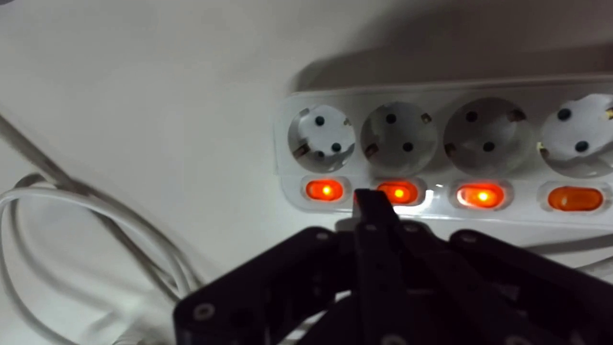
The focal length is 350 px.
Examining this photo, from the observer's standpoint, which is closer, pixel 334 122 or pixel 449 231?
pixel 334 122

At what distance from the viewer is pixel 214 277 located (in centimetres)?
29.8

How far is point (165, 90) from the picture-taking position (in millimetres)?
256

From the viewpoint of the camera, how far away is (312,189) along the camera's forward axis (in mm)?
210

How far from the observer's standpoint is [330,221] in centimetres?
25.9

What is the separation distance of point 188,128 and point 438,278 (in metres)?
0.22

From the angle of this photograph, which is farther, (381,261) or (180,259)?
(180,259)

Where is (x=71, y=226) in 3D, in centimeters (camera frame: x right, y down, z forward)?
(-21.2, 4.7, 31.5)

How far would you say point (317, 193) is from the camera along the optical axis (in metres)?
0.21

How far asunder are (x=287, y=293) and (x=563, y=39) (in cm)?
20.4

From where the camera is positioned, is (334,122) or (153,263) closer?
(334,122)

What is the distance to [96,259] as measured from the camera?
321mm

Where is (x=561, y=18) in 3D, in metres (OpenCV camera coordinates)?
(0.137, -0.084, 0.191)

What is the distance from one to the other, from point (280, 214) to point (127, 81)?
151 millimetres

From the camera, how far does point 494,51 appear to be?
203 millimetres

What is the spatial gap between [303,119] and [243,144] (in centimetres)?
6.5

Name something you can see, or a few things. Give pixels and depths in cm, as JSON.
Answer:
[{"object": "end switch", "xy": [325, 189], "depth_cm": 20.8}]

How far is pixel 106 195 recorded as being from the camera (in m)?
0.30
